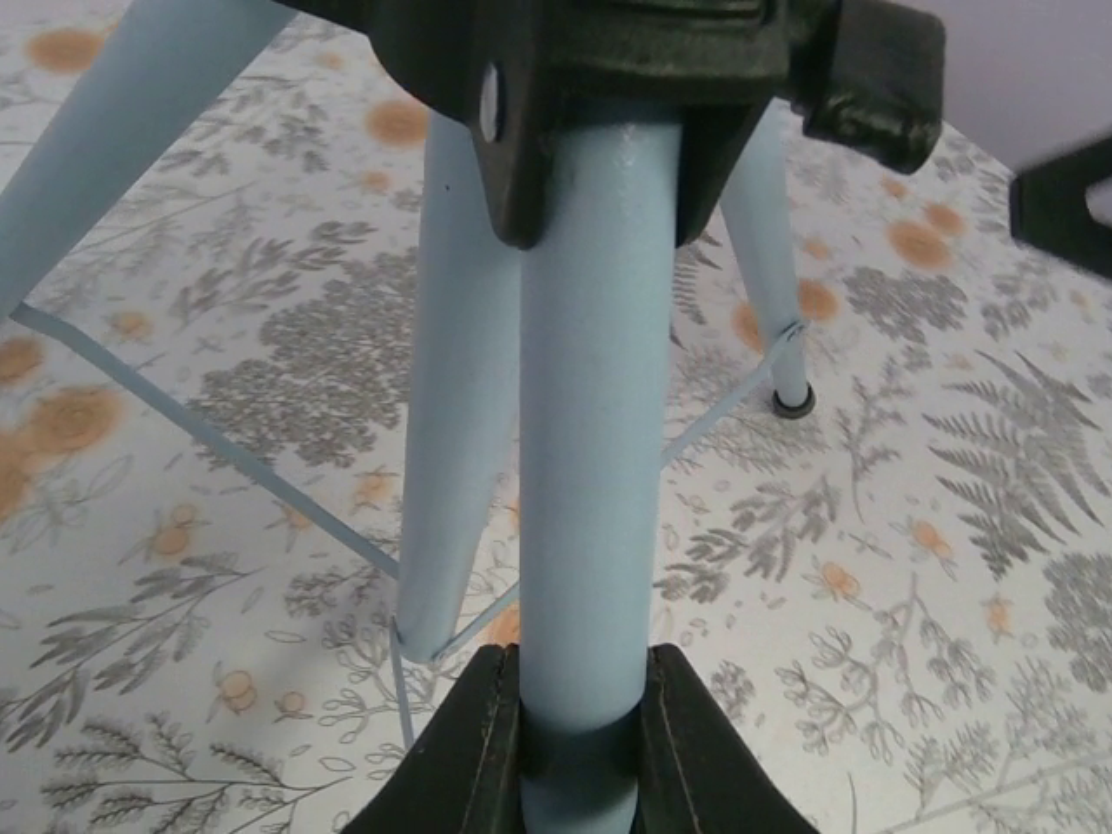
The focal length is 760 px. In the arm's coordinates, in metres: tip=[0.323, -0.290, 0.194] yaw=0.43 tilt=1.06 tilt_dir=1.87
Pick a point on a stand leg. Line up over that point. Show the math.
Stand leg: pixel (596, 270)
Where the gripper would land: (580, 686)
Gap right in the picture: about -0.011 m (measured parallel to the ground, though from here the point appears right of the landing spot)
Gap up in the picture: about 0.020 m
Picture right, in the arm's axes = (cos(yaw), sin(yaw)) = (cos(0.43), sin(0.43)) = (0.909, 0.417)
Picture up, in the arm's axes = (-sin(yaw), cos(yaw)) = (-0.417, 0.909)
Move = gap right * picture right + gap up * picture up = -0.011 * (0.909, 0.417) + 0.020 * (-0.417, 0.909) = (-0.018, 0.014) m
New position = tip + move = (0.323, -0.290) + (-0.018, 0.014) = (0.305, -0.276) m
Length of the move = sqrt((-0.018)^2 + 0.014^2) = 0.023 m
Lined up already (within 0.02 m)? 0.023 >= 0.02, so no
